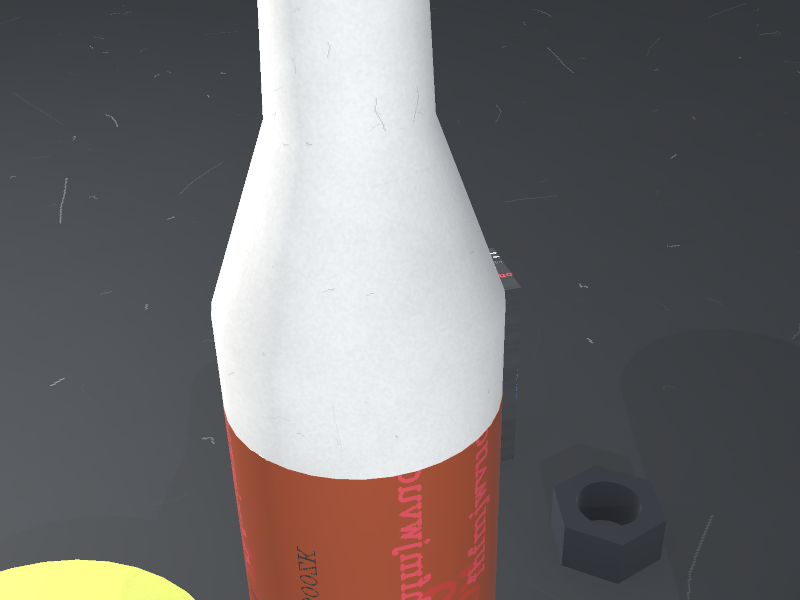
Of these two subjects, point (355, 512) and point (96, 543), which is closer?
point (355, 512)

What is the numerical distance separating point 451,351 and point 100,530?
0.675 feet

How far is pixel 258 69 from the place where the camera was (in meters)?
0.739

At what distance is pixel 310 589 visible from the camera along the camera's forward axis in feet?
0.727

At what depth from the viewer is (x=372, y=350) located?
0.189m

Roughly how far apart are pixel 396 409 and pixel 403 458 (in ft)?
0.040

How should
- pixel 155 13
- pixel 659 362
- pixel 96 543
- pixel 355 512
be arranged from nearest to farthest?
pixel 355 512, pixel 96 543, pixel 659 362, pixel 155 13

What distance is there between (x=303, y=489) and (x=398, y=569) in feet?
0.091

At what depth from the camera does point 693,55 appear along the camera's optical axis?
2.440ft

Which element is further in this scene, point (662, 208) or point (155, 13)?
point (155, 13)

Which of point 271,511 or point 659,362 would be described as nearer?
point 271,511

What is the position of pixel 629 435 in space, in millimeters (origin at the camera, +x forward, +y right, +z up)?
(391, 85, -50)

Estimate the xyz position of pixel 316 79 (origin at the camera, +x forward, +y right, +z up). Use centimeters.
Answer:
(17.6, -1.4, 3.7)

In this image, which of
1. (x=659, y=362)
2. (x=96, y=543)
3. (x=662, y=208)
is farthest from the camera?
(x=662, y=208)

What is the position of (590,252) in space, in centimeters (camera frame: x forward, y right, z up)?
(50.8, 9.2, 2.3)

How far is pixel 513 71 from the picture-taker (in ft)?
2.376

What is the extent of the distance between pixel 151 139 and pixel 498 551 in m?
0.390

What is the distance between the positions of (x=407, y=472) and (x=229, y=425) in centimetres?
4.0

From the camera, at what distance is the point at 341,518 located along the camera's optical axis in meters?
0.208

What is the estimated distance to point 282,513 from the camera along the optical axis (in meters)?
0.213

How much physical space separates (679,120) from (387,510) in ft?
1.621

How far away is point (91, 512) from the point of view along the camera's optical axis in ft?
1.188

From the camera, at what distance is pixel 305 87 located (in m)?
0.177
